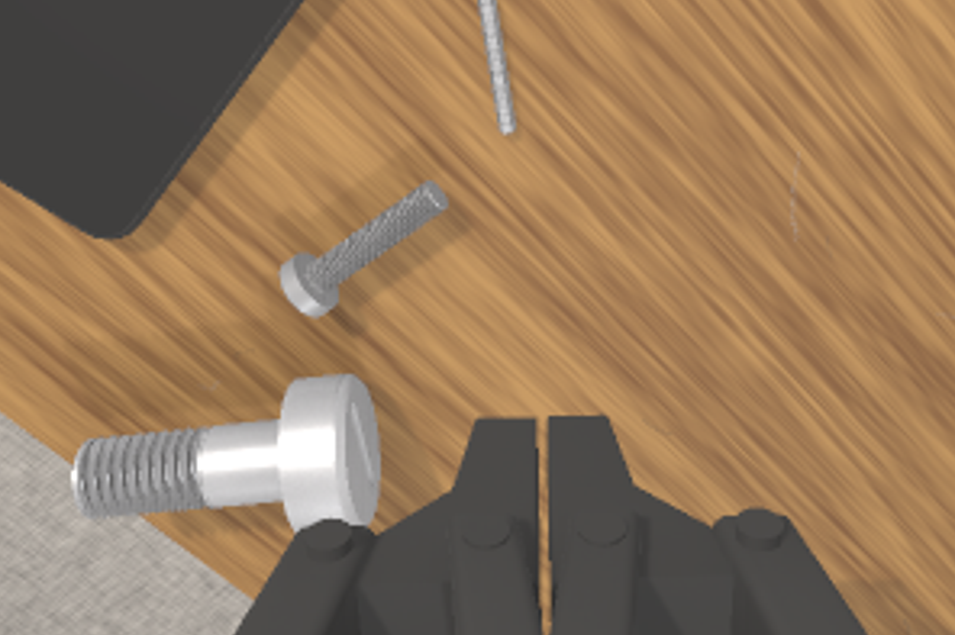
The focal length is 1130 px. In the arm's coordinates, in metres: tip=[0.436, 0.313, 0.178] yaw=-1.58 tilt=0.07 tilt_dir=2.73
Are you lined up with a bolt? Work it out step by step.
Bolt: at (359, 246)
Where the gripper would land: (550, 81)
Offset right in the image: about -0.045 m
Offset up in the image: about -0.036 m
Image right, in the arm's axes = (cos(yaw), sin(yaw)) = (cos(-1.58), sin(-1.58)) = (-0.009, -1.000)
Image up, in the arm's axes = (-sin(yaw), cos(yaw)) = (1.000, -0.009)
Move = offset right * image right + offset up * image up = -0.045 * (-0.009, -1.000) + (-0.036) * (1.000, -0.009) = (-0.036, 0.045) m
New position = tip + move = (0.436, 0.313) + (-0.036, 0.045) = (0.400, 0.358) m
Distance to move = sqrt((-0.036)^2 + 0.045^2) = 0.058 m
Lined up (within 0.02 m)? 0.058 >= 0.02, so no
